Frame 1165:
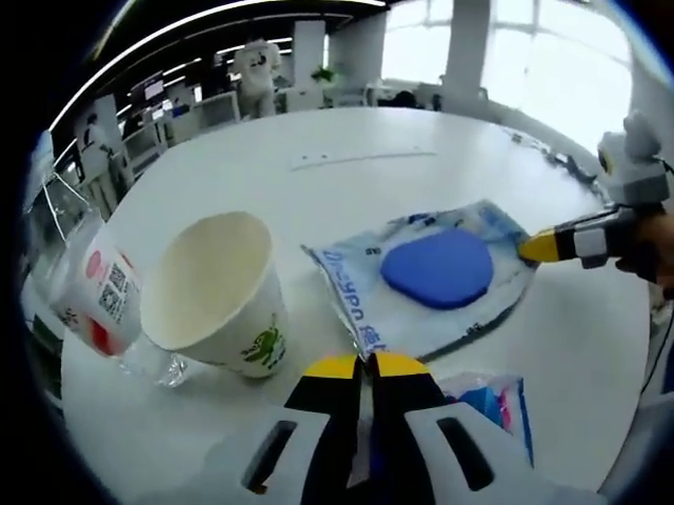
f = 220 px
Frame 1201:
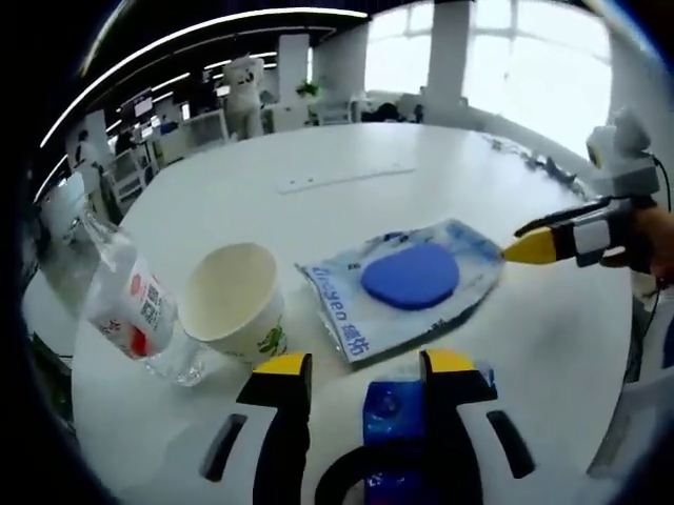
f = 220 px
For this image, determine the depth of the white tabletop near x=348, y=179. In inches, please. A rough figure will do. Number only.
16
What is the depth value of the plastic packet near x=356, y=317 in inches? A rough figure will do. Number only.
7
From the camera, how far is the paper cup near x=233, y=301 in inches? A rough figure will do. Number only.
5
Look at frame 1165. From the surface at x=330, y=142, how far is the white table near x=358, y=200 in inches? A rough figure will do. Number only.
9
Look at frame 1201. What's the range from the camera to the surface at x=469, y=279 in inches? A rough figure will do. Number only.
9
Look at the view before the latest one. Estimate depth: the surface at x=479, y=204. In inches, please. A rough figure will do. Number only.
9
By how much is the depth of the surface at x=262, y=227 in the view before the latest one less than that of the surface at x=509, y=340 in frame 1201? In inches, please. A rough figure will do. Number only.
3
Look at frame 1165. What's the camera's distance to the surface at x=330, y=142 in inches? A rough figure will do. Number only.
16
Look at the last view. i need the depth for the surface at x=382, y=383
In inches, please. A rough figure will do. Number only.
5
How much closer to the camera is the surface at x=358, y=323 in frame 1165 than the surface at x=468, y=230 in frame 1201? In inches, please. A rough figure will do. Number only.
5
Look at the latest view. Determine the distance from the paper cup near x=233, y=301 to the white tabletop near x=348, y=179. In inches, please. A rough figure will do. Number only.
13
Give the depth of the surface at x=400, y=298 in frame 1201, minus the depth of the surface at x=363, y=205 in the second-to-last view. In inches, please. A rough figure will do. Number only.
-2
